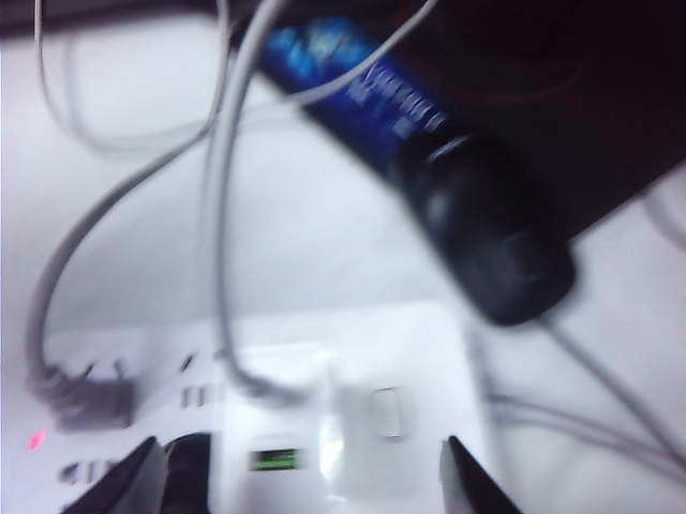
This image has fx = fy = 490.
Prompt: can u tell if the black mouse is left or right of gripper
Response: right

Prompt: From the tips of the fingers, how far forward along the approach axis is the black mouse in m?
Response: 0.142 metres

